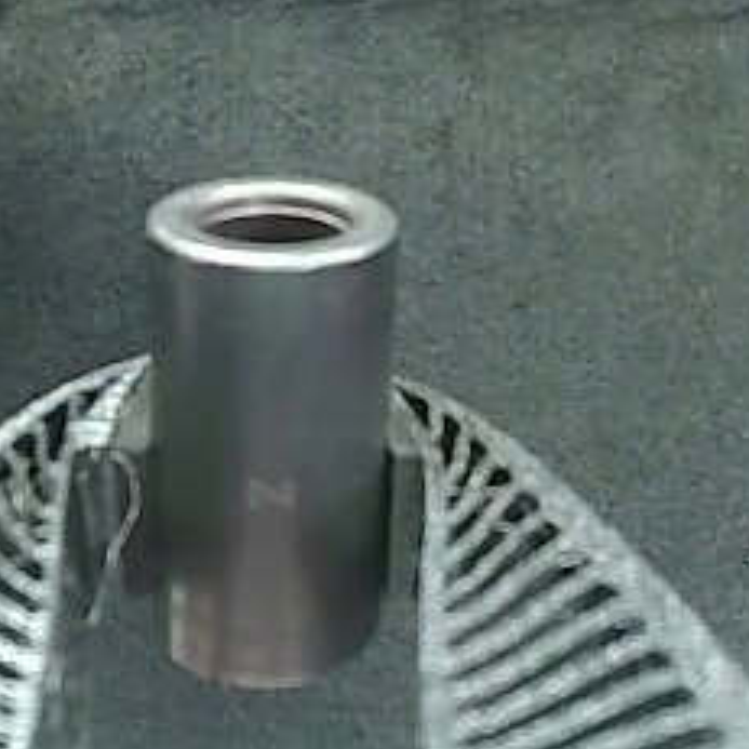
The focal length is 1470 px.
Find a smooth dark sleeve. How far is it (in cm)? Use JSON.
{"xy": [270, 364], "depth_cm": 11.4}
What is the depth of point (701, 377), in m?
0.269
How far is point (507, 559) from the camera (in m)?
0.107
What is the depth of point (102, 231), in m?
0.283
